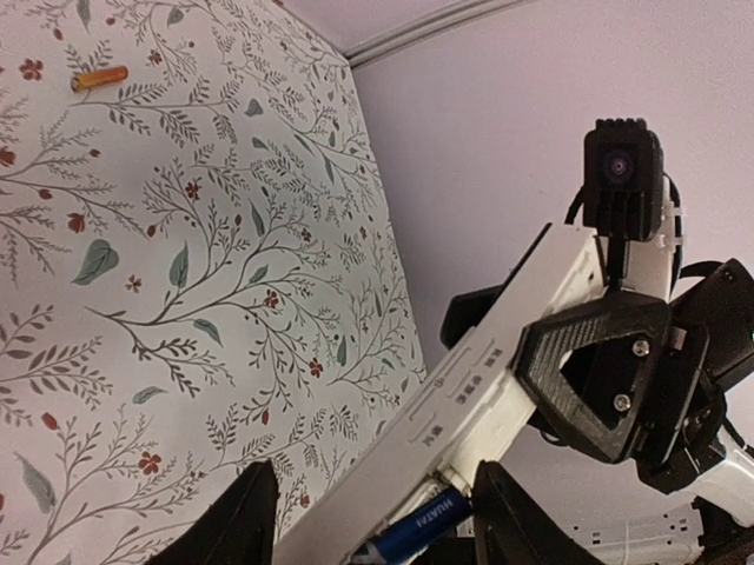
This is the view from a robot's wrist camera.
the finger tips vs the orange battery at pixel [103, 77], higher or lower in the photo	lower
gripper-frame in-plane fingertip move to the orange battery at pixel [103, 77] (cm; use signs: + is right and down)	[-17.1, -12.0]
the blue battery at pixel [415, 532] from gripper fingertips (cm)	1.7
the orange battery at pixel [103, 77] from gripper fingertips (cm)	26.6
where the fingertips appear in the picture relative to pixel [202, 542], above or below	above
